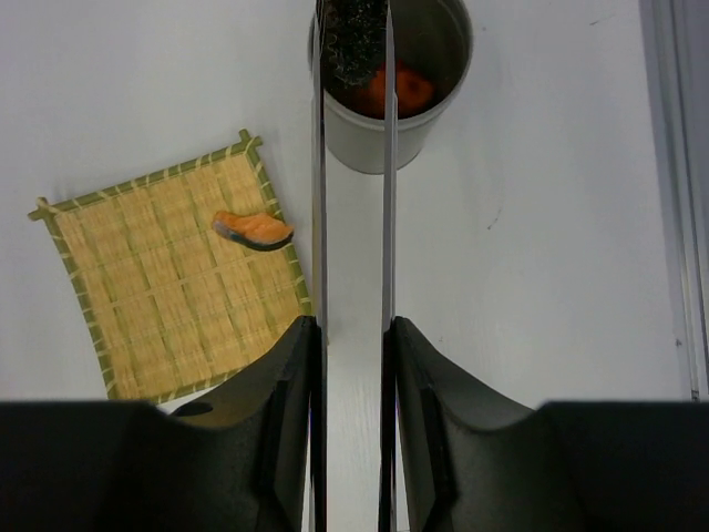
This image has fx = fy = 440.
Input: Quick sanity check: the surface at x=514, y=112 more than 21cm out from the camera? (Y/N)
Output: Y
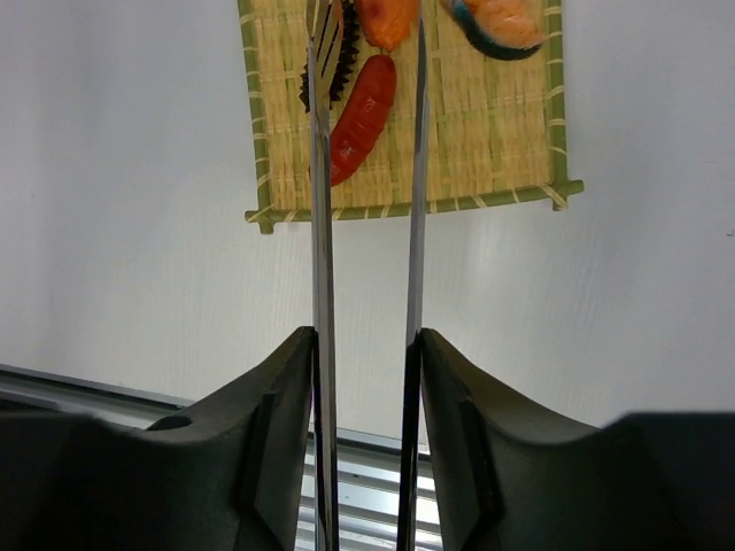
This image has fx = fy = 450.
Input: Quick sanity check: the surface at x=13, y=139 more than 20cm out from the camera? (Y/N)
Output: Y
